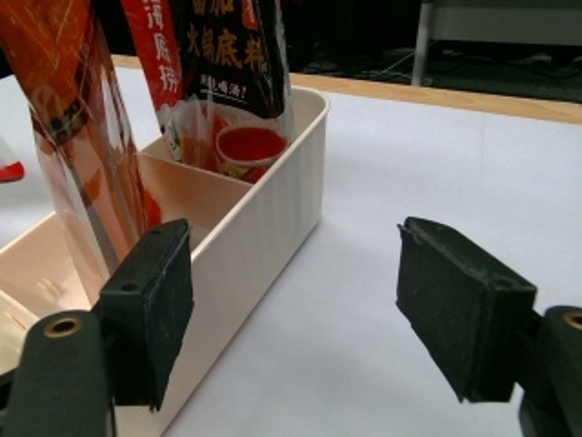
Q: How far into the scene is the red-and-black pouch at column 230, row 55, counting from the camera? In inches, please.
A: 8.0 in
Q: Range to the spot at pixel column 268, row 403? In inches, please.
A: 8.0 in
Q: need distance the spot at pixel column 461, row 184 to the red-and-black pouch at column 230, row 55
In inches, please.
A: 8.1 in
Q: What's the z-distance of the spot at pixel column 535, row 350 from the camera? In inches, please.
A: 2.7 in
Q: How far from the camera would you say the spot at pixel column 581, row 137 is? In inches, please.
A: 13.8 in
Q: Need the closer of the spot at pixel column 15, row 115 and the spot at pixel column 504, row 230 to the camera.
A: the spot at pixel column 504, row 230
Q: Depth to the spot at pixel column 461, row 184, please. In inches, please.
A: 12.4 in
